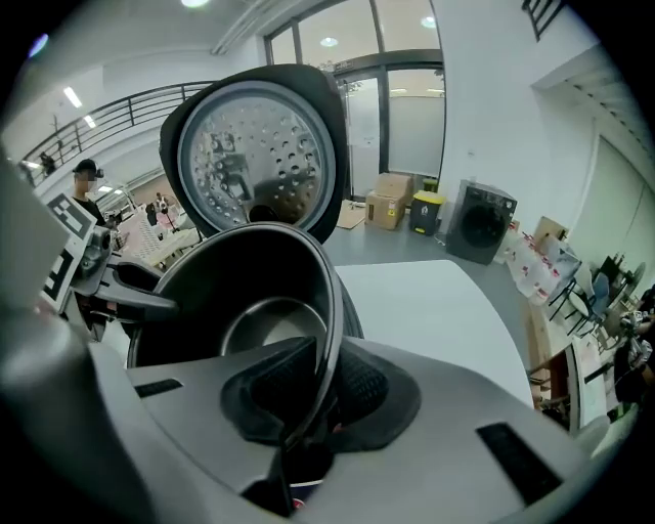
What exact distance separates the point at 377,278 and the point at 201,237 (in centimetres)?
201.6

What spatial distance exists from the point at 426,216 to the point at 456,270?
1737 millimetres

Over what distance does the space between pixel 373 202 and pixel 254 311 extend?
2.21 m

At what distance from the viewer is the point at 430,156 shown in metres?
1.86

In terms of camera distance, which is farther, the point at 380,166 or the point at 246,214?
the point at 380,166

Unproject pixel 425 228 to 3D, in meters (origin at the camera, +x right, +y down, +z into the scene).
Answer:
(1.405, -0.423, 1.924)

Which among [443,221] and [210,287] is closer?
[210,287]

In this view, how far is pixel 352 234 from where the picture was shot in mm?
2149

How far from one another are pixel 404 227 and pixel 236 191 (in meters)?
2.43

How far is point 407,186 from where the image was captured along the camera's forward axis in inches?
80.21

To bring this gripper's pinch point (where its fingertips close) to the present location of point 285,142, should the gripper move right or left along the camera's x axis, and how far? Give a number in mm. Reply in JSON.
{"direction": "left", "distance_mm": 35}

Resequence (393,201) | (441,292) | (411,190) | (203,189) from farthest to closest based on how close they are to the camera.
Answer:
(411,190) > (393,201) > (441,292) > (203,189)

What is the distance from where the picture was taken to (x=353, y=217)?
2.52 meters

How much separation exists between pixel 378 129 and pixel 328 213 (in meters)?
2.92

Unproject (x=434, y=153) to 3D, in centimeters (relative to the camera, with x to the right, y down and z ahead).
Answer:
(167.6, -162.3, 179.4)

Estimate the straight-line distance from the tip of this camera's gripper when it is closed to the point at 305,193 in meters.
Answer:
0.17

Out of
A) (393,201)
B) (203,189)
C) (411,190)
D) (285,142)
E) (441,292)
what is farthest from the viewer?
(411,190)

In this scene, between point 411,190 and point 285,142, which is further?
point 411,190

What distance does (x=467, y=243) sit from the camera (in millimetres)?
1426

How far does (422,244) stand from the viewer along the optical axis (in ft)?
6.06

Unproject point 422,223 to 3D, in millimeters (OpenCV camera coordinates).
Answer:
(1351, -491, 1915)

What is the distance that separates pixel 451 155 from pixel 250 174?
8.797 ft

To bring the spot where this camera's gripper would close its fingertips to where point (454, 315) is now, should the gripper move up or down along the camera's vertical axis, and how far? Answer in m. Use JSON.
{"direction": "down", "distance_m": 0.104}

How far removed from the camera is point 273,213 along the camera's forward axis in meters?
0.20

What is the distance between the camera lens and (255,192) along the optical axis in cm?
16.6

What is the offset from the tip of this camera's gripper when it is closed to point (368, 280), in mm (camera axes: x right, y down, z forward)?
(146, 17, 368)

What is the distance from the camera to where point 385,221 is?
2105mm
